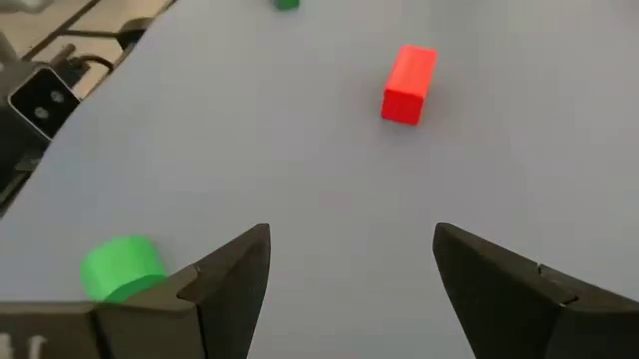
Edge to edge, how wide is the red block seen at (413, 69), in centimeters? Close to 3 cm.
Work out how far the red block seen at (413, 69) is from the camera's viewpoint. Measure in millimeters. Its depth is about 244 mm.
